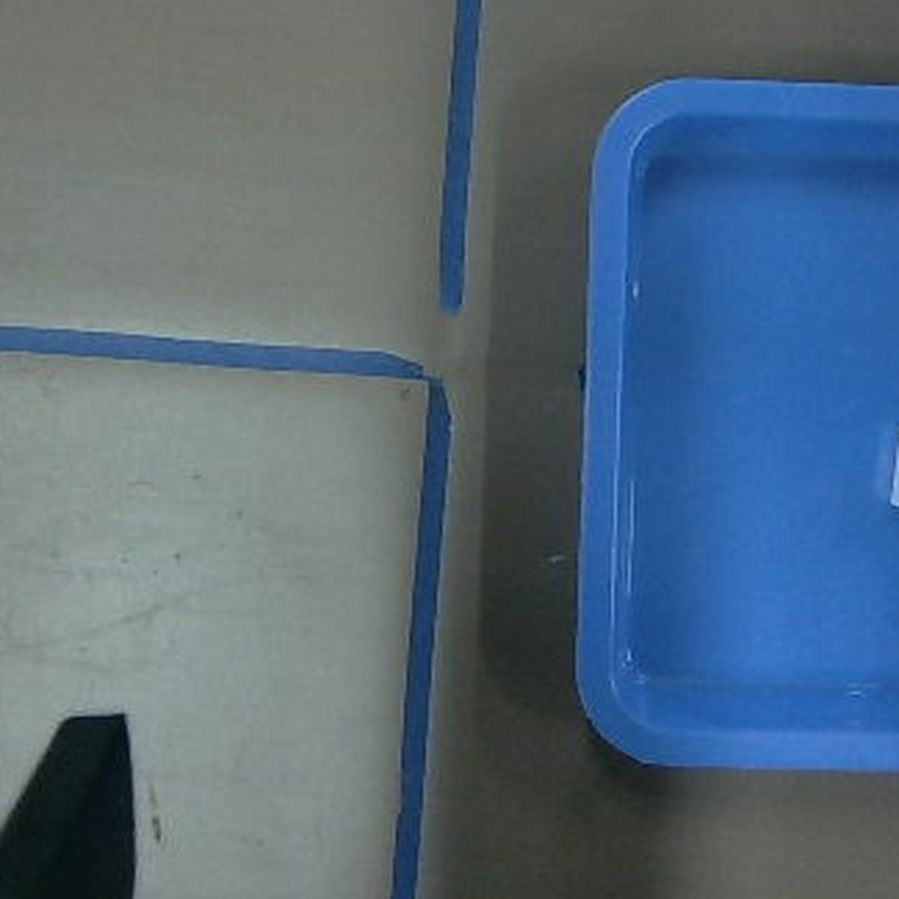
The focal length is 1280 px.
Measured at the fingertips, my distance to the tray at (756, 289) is 391 mm.
